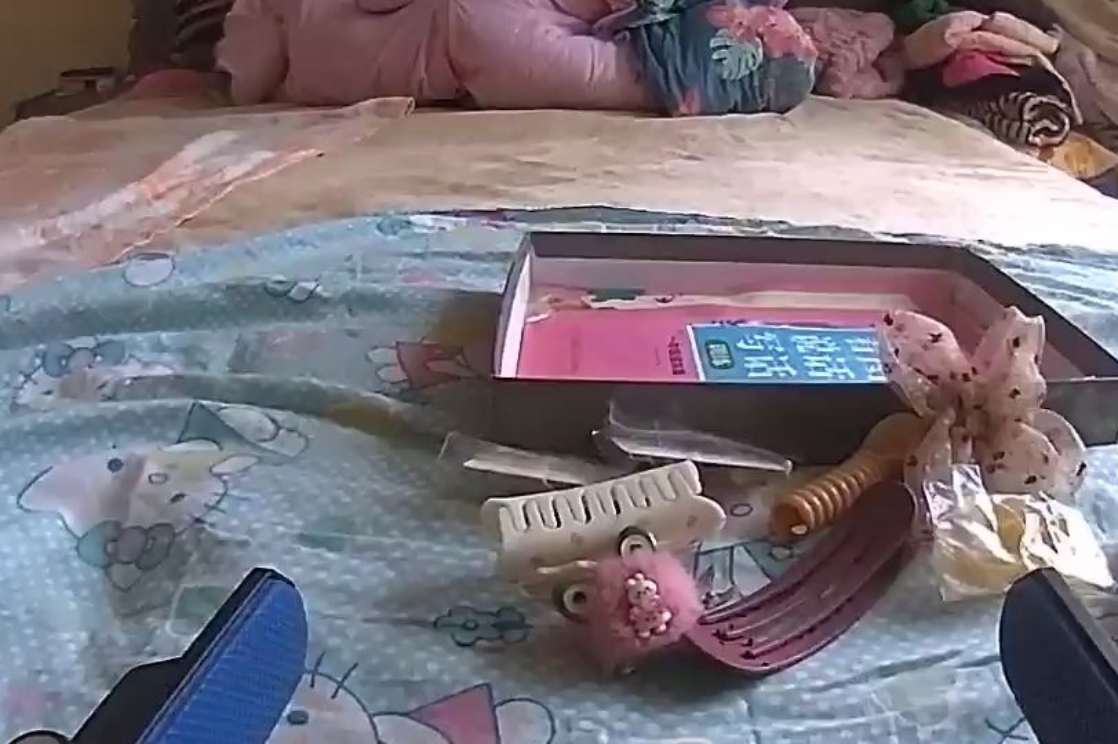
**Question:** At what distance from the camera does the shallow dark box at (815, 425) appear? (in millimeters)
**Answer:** 348 mm.

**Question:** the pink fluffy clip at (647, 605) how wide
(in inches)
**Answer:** 1.4 in.

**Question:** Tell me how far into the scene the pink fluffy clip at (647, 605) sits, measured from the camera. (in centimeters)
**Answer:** 23.7 cm.

